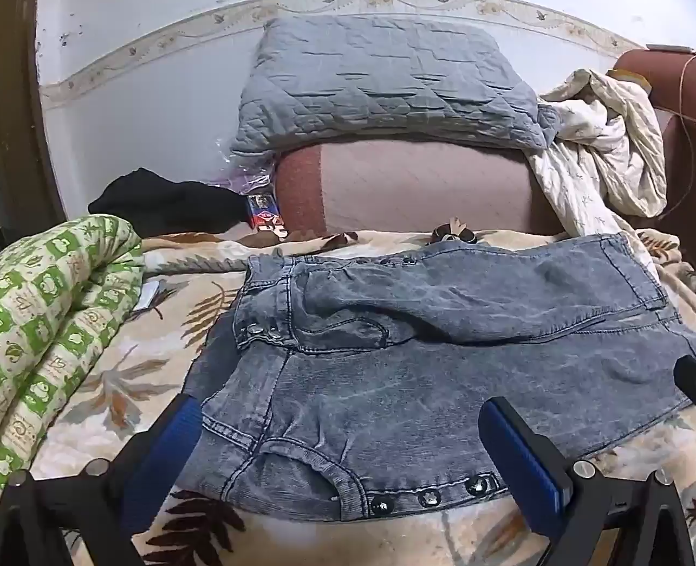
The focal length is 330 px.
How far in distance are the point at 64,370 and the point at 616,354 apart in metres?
0.612

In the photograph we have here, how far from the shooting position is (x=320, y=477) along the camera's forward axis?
0.191 m

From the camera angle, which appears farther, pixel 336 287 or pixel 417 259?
pixel 417 259

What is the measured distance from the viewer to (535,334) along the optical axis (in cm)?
31.3

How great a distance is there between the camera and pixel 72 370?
26.7 centimetres

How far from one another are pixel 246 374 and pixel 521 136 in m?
0.599

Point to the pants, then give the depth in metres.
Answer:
[430, 351], 0.315 metres

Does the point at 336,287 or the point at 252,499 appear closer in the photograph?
the point at 252,499

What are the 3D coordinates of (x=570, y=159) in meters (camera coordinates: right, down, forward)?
(0.441, -0.250, 0.519)

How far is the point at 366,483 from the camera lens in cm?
18.4

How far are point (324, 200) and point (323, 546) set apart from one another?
21.22 inches

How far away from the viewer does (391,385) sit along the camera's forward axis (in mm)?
276

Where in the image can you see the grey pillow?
(386, 79)

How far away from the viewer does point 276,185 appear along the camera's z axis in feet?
2.068

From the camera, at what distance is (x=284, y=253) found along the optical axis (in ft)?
1.683

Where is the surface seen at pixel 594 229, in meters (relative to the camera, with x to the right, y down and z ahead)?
(0.425, -0.098, 0.453)

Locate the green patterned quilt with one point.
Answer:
(18, 340)

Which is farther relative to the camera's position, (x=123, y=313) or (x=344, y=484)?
(x=123, y=313)

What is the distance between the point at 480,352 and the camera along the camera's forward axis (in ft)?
1.017

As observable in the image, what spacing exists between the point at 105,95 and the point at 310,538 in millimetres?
1181
